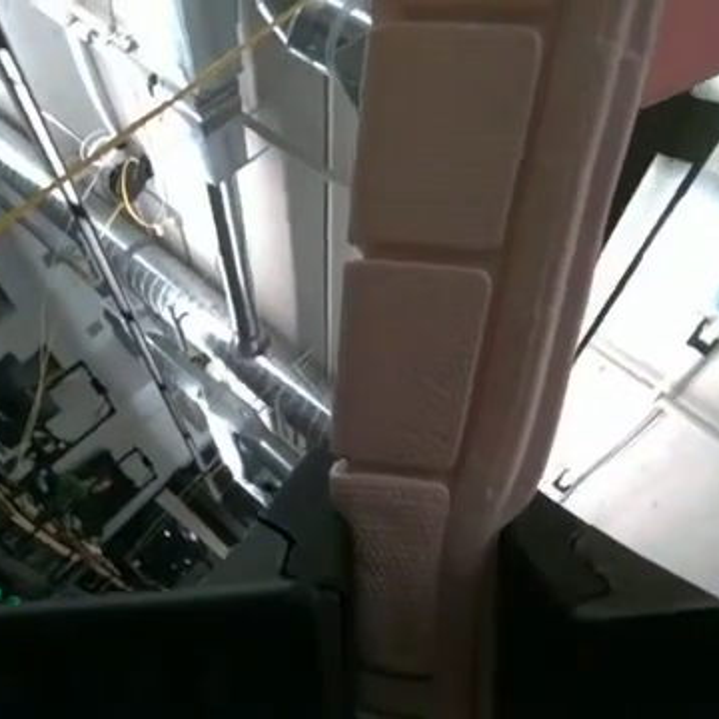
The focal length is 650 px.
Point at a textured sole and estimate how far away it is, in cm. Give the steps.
Position in the image: (502, 92)
Edge pixels: (342, 330), (569, 366)
Size in the image = √((569 - 342)² + (366 - 330)²) = 230 px
Actual size ≈ 2.7 cm
Depth = focal length × actual size / size in the image = 650 × 2.7 / 230 = 7.6 cm
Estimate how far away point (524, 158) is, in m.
0.07
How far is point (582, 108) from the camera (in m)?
0.07
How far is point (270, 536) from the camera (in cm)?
7.3
